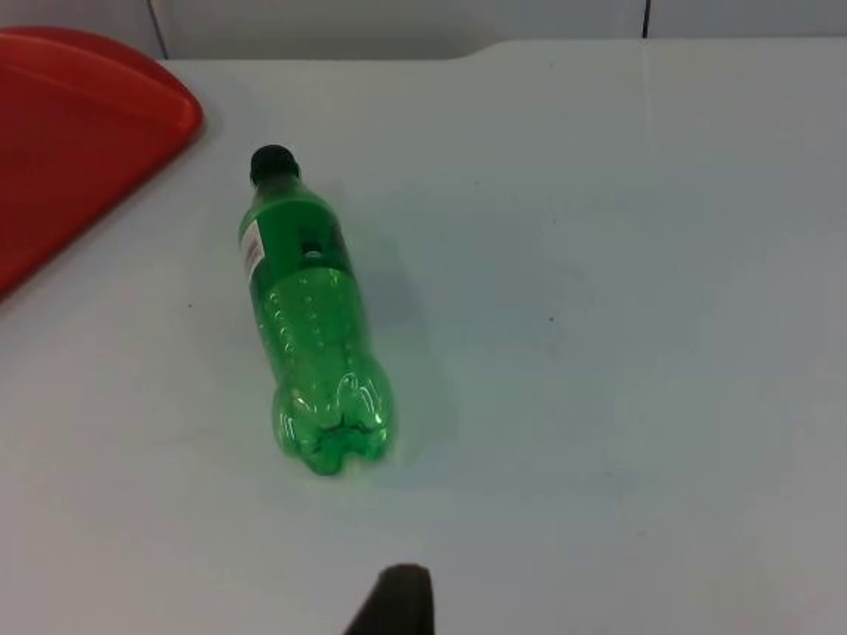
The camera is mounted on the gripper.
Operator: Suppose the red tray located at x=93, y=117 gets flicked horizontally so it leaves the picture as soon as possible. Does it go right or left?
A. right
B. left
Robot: B. left
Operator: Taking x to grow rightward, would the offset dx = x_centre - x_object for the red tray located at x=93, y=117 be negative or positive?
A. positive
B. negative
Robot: A. positive
